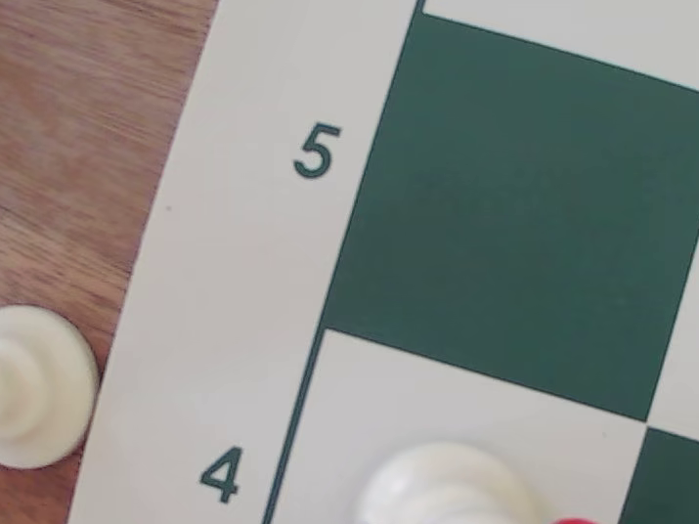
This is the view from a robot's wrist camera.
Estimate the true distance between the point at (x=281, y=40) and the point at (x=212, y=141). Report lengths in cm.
1.4 cm
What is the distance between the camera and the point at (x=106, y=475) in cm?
13.3 cm
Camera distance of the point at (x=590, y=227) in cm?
12.7 cm
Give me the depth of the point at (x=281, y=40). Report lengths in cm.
13.4 cm
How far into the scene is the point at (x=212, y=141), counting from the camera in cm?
13.4 cm
